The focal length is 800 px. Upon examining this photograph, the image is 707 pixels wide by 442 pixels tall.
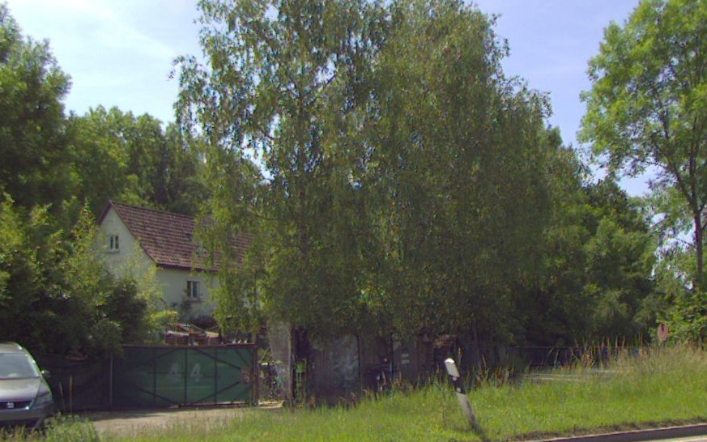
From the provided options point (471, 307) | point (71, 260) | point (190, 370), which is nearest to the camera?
point (71, 260)

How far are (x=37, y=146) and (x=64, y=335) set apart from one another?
6.34m

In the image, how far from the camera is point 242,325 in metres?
21.5

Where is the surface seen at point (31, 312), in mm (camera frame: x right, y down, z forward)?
(-7687, 2075, 18595)

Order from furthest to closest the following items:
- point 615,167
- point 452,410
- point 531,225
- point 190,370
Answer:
point 615,167
point 531,225
point 190,370
point 452,410

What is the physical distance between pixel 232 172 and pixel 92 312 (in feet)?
16.7

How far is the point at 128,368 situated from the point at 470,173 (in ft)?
41.5

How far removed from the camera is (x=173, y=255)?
44932 millimetres

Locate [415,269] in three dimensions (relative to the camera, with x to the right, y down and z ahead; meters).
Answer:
(1.59, 1.22, 20.94)

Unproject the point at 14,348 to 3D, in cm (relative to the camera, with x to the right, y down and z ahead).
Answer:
(-683, 245, 1565)

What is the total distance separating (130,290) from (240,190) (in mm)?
3934

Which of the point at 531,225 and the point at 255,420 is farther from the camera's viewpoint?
the point at 531,225

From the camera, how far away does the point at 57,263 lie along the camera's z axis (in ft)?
69.5

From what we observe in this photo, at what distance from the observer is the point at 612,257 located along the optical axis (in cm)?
5447

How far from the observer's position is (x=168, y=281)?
1751 inches

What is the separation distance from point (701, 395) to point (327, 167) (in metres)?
9.70

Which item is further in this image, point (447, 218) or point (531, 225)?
point (531, 225)

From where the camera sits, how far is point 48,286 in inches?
747

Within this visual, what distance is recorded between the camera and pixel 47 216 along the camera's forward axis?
22.3 m

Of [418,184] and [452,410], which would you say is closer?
[452,410]

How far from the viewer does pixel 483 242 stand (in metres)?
21.3

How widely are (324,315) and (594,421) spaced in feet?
33.9

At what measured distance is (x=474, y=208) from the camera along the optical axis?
2741cm
